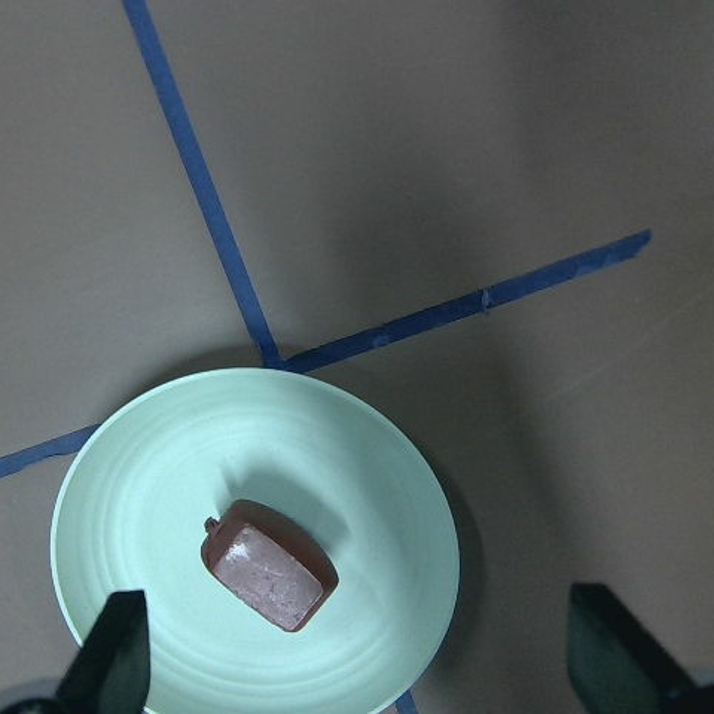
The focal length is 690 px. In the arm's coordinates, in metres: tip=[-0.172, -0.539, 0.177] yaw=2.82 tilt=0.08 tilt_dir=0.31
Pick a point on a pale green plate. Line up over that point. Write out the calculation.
Pale green plate: at (142, 506)
Where the gripper would land: (350, 425)
Offset right in the picture ≈ -0.107 m
Offset up in the picture ≈ -0.046 m
Picture right, in the arm's axes = (cos(yaw), sin(yaw)) = (cos(2.82), sin(2.82)) = (-0.949, 0.316)
Picture up, in the arm's axes = (-sin(yaw), cos(yaw)) = (-0.316, -0.949)
Move = offset right × picture right + offset up × picture up = -0.107 × (-0.949, 0.316) + (-0.046) × (-0.316, -0.949) = (0.116, 0.010) m
Target = tip + move = (-0.172, -0.539) + (0.116, 0.010) = (-0.056, -0.529) m
Length of the move = √(0.116² + 0.010²) = 0.116 m
Lined up already (within 0.02 m)? 0.116 ≥ 0.02, so no
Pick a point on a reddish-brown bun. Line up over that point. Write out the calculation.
Reddish-brown bun: at (268, 565)
Where the gripper would land: (350, 425)
Offset right in the picture ≈ -0.037 m
Offset up in the picture ≈ -0.059 m
Picture right, in the arm's axes = (cos(yaw), sin(yaw)) = (cos(2.82), sin(2.82)) = (-0.949, 0.316)
Picture up, in the arm's axes = (-sin(yaw), cos(yaw)) = (-0.316, -0.949)
Move = offset right × picture right + offset up × picture up = -0.037 × (-0.949, 0.316) + (-0.059) × (-0.316, -0.949) = (0.054, 0.044) m
Target = tip + move = (-0.172, -0.539) + (0.054, 0.044) = (-0.118, -0.495) m
Length of the move = √(0.054² + 0.044²) = 0.070 m
Lined up already (within 0.02 m)? 0.070 ≥ 0.02, so no
